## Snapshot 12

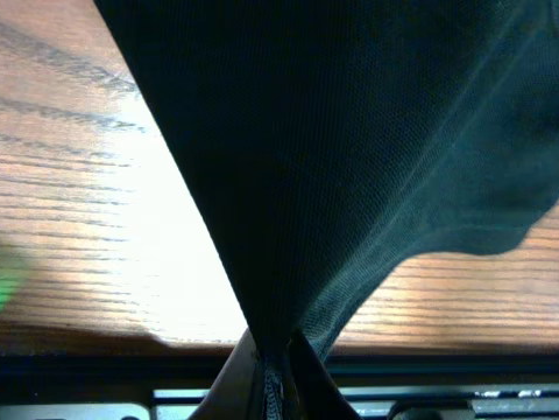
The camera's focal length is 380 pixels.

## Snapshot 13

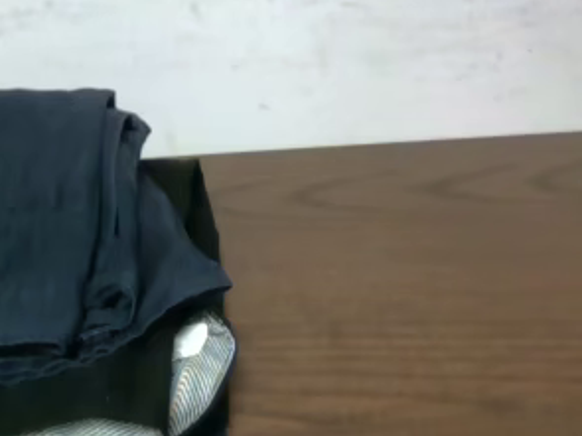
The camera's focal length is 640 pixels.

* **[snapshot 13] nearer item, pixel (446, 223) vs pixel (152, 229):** pixel (152, 229)
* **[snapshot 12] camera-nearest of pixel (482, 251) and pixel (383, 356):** pixel (482, 251)
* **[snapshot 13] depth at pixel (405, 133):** 613 millimeters
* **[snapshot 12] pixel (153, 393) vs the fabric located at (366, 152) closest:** the fabric located at (366, 152)
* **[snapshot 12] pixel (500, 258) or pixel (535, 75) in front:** pixel (535, 75)
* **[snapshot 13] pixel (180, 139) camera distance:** 597 millimeters
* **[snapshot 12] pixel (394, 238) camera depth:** 165 millimeters
